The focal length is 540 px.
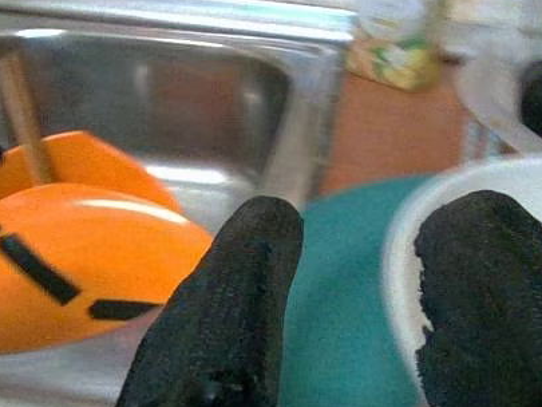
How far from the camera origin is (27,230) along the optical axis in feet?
1.50

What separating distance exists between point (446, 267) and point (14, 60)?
1.592 ft

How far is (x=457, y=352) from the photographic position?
8.0 centimetres

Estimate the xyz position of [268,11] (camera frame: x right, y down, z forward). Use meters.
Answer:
(-0.003, -0.200, 0.549)

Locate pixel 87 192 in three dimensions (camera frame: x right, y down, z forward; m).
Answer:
(-0.158, -0.011, 0.482)

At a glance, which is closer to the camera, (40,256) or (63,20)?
(40,256)

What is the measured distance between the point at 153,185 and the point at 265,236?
416mm

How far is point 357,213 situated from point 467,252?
0.542 feet

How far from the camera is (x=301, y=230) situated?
0.336 ft

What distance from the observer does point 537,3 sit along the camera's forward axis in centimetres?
49.1

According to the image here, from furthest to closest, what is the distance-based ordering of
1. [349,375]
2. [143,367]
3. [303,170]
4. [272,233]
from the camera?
[303,170]
[349,375]
[272,233]
[143,367]

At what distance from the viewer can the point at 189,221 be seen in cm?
47.4

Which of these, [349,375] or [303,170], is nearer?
[349,375]

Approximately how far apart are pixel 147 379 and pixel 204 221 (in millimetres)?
446

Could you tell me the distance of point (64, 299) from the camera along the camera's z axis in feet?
1.41

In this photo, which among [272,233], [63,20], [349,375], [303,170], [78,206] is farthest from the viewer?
[63,20]

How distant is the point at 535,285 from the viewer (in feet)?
0.22

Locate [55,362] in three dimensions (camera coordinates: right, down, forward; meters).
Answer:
(-0.078, 0.057, 0.208)

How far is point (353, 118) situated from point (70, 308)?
0.26 meters

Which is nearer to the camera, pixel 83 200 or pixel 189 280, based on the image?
pixel 189 280

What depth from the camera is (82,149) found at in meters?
0.49

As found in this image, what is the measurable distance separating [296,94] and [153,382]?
0.38m

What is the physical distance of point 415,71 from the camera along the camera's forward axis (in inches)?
17.19
